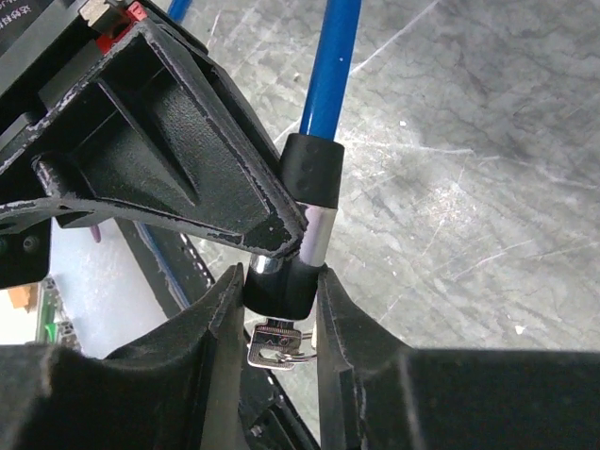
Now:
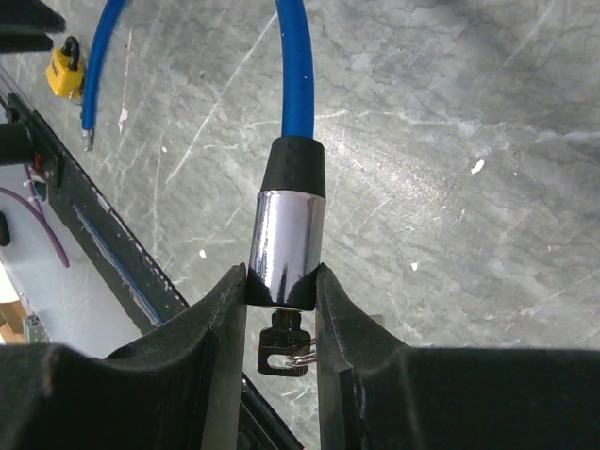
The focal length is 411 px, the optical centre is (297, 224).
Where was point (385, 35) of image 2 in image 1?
[540, 78]
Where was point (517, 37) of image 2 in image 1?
out of view
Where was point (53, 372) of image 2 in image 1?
on the gripper
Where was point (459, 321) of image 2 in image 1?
hidden
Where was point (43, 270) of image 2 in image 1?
[69, 239]
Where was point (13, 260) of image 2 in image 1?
hidden
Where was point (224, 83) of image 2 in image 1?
hidden
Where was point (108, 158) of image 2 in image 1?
hidden
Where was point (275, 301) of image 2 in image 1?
moved
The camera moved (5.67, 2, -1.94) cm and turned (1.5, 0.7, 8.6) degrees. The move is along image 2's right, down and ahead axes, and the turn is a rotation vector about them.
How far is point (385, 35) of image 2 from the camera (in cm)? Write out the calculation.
Match in image 1: (540, 78)
Lens distortion: small
With the camera's turn undone = (540, 78) rotated by (-1.5, -0.7, -8.6) degrees = (508, 57)
Shift in x = 508 - 385 = 123 px
Pixels from centre = 508 - 297 = 211 px
Depth = (focal length × move right - pixels from centre × move ahead) / shift = (411 × 5.67 - 211 × (-1.94)) / 123 = (2330.37 - (-409.34)) / 123 = 2739.71 / 123 = 22.3 cm
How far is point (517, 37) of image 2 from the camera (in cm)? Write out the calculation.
Match in image 1: out of view, so can't triangulate
Depth by eye ≈ 17.9 cm
